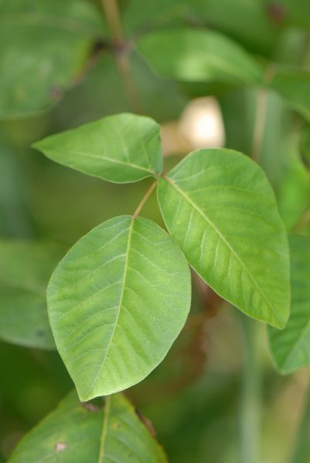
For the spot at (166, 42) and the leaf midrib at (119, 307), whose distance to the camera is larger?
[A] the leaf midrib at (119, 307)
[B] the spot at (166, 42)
[B]

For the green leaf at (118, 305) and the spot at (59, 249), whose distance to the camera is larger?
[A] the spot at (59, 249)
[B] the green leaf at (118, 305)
[A]

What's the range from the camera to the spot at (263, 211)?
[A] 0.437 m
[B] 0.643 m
[A]

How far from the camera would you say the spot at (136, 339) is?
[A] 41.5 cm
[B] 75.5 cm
[A]

